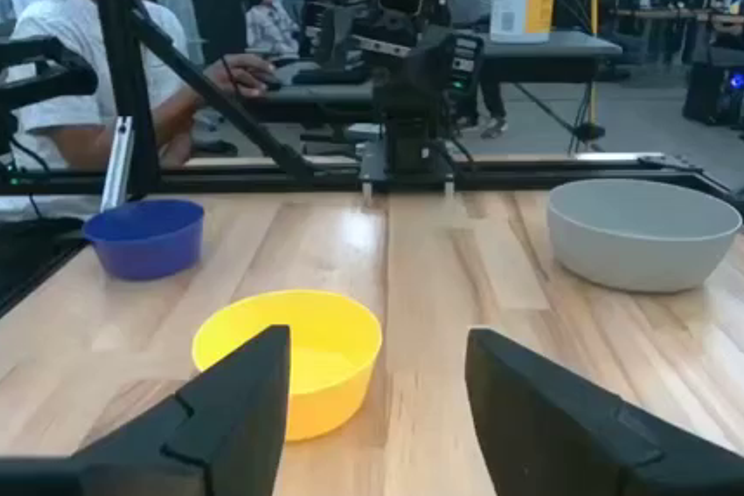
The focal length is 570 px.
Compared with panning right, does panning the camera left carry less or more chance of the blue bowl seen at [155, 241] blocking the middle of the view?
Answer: more
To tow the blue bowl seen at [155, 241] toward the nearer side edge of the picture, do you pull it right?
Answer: no
